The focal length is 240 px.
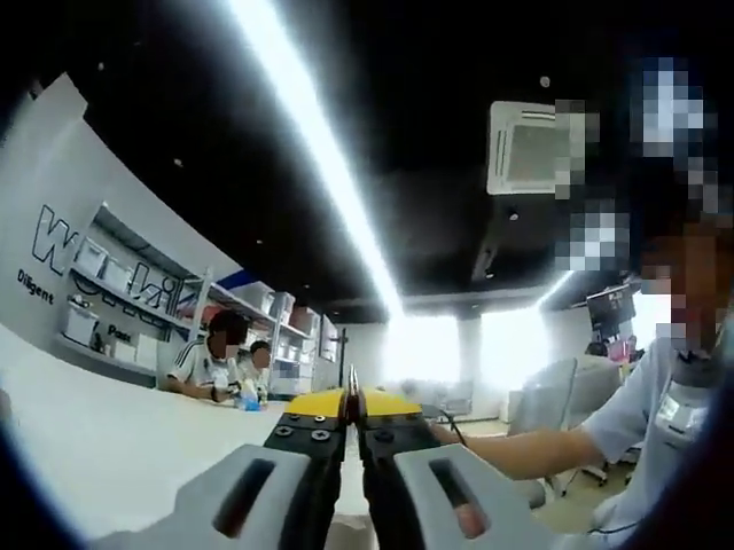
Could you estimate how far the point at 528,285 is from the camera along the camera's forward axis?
3.79 metres

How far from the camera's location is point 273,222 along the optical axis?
107.25 inches

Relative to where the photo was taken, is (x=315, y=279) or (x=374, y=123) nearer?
(x=374, y=123)

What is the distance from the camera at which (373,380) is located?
5019mm

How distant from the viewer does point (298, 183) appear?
2.16 metres

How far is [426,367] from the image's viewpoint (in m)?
4.84

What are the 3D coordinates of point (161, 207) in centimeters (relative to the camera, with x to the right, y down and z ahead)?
(-238.6, -83.5, 206.5)

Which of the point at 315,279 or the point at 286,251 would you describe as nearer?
the point at 286,251

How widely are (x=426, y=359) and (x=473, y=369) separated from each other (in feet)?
3.55

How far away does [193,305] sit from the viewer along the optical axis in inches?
96.87

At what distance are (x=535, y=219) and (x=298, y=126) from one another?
103.34 inches

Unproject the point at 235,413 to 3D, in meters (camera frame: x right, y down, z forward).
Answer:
(-0.576, 0.620, 0.877)

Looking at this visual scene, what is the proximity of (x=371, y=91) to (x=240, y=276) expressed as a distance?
332.8 centimetres

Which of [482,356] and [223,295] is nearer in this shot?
[223,295]

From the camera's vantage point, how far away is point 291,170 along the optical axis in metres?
2.00

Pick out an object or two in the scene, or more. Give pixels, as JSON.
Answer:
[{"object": "pouch", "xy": [352, 387]}]

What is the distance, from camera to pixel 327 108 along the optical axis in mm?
1427

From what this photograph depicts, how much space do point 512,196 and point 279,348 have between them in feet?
12.94
